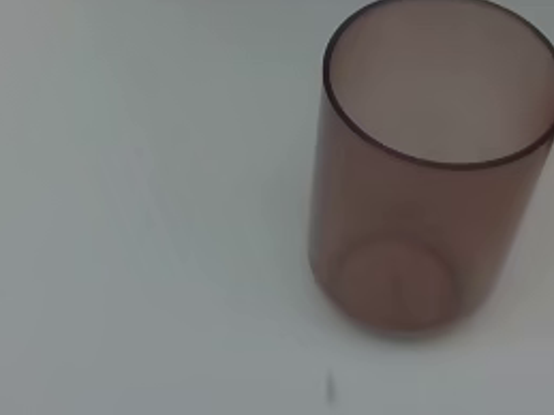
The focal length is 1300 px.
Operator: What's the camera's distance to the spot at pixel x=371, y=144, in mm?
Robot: 360 millimeters
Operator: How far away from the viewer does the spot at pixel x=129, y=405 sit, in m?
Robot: 0.414 meters
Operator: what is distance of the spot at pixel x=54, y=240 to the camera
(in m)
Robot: 0.450 meters
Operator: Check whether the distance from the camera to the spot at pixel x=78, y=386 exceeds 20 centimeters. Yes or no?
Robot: yes
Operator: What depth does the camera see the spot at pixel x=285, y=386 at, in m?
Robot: 0.420 meters
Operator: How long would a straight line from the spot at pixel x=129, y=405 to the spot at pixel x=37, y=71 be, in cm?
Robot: 14.8 centimeters
